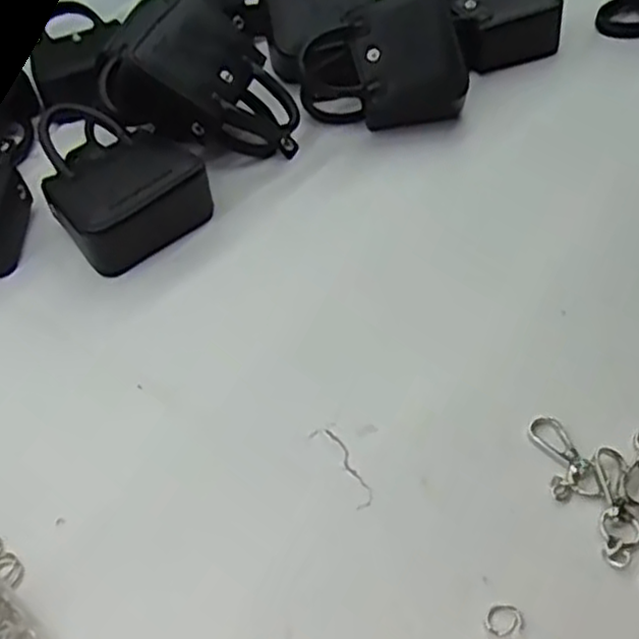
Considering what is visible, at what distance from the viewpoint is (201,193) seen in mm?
430

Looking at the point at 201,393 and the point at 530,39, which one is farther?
the point at 530,39

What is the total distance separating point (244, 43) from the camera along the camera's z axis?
1.512 ft

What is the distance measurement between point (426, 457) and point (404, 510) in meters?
0.025

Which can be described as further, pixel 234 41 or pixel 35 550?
pixel 234 41

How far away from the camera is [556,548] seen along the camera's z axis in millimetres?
288

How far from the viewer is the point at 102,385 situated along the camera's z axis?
1.185 ft

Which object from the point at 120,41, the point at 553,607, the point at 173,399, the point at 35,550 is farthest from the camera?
the point at 120,41

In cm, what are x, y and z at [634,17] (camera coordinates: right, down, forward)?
(21.0, -20.2, 52.5)

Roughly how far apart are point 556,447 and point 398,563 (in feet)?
0.265

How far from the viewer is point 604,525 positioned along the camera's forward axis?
11.45 inches

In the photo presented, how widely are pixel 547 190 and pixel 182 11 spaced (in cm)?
24.3

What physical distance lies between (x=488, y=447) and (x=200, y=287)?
176 millimetres

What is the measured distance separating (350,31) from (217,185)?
122mm

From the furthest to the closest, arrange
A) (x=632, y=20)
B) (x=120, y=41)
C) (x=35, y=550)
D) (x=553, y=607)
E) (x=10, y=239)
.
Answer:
1. (x=632, y=20)
2. (x=120, y=41)
3. (x=10, y=239)
4. (x=35, y=550)
5. (x=553, y=607)

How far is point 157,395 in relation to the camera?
355mm

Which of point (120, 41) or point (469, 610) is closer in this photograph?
point (469, 610)

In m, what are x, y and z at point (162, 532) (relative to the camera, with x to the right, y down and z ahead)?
(-0.061, 0.083, 0.303)

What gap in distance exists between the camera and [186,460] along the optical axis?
327mm

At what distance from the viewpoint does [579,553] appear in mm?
286

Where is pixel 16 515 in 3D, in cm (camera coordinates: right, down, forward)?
(-12.4, 8.0, 31.6)

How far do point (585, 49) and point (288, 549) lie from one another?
0.390 m

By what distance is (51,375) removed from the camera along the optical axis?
14.45 inches
